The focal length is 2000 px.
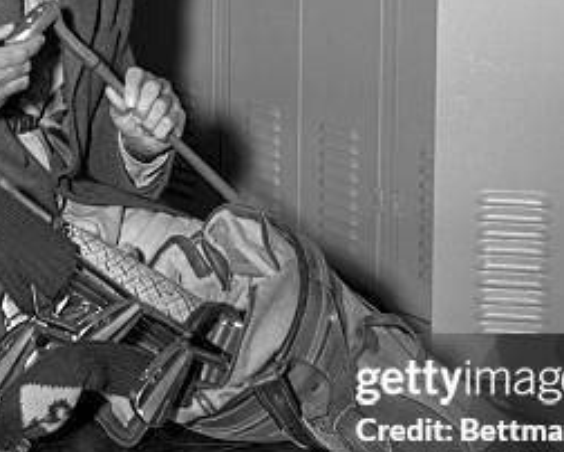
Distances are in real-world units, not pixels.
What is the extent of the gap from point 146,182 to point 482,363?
5.78 feet

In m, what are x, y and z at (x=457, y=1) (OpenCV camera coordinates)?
(0.37, -0.48, 4.28)

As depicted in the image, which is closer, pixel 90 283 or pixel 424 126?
pixel 90 283

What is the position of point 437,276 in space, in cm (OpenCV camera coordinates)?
(34, 11, 442)

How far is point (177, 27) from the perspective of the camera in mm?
5292

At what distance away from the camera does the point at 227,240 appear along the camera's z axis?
2.56 m

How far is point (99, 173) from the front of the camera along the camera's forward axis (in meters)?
2.87

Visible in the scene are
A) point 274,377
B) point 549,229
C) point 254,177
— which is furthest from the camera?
point 254,177

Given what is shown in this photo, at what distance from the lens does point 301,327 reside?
2351 millimetres

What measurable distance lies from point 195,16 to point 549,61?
1293 mm

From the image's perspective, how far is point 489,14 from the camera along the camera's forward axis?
4.27 m

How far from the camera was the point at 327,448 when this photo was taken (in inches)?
92.0

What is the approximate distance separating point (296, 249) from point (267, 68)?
2.54 m

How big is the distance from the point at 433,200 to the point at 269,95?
2.47ft

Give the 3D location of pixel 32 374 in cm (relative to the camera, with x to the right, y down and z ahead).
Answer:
(-29, 17, 228)

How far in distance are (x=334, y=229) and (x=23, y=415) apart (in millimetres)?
2548

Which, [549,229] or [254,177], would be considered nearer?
[549,229]

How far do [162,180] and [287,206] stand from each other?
2177mm

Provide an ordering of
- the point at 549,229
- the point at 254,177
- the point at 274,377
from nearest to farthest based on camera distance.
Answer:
1. the point at 274,377
2. the point at 549,229
3. the point at 254,177

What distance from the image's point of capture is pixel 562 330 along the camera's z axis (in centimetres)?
431

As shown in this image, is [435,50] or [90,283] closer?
[90,283]

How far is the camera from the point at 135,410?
2.33 metres

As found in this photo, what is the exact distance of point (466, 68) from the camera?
4294 mm
